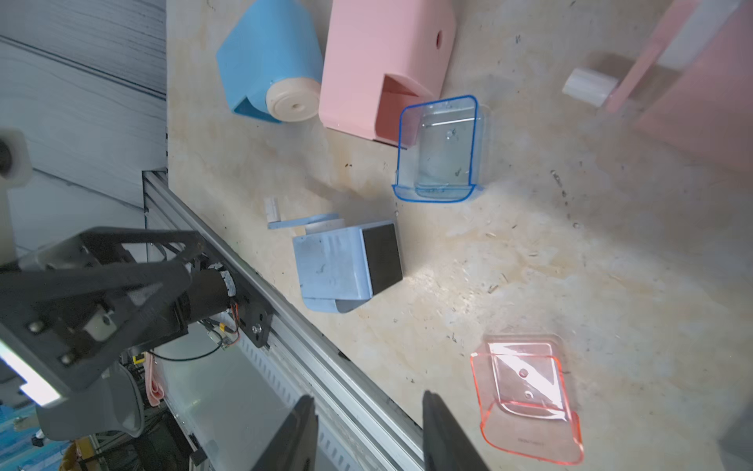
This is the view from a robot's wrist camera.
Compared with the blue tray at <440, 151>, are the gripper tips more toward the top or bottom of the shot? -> Bottom.
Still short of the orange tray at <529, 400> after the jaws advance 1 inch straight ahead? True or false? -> True.
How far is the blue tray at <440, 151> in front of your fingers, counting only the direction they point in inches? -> Approx. 5.4 inches.
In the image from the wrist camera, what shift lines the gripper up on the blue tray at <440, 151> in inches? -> Right by 1.9 inches, up by 2.5 inches.
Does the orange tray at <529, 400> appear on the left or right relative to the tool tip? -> Right.
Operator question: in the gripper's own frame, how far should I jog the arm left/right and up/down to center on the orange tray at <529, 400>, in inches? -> Right by 4.4 inches, down by 3.3 inches.
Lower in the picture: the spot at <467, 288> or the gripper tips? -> The gripper tips.
